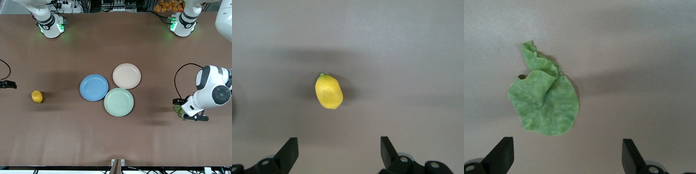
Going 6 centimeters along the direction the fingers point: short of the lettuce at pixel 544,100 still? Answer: yes
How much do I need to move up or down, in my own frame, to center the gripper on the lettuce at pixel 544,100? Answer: 1.7 centimeters up
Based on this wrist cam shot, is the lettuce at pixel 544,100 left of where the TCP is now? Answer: yes
